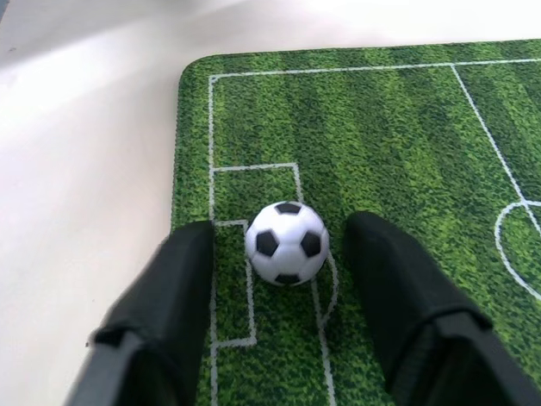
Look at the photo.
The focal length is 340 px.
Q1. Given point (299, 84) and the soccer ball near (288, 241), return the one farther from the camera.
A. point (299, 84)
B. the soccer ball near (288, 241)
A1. A

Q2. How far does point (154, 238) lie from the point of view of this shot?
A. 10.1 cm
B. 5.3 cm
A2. A

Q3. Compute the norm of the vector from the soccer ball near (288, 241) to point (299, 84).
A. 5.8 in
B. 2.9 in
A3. B

